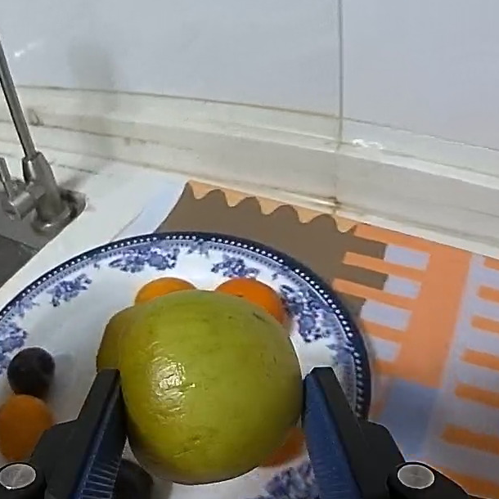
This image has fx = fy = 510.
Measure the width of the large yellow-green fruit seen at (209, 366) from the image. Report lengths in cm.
4.0 centimetres
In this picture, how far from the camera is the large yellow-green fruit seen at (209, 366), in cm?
10.2 centimetres
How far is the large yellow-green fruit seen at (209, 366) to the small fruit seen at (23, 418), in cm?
15.2 centimetres
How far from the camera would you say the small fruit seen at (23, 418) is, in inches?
8.4 inches
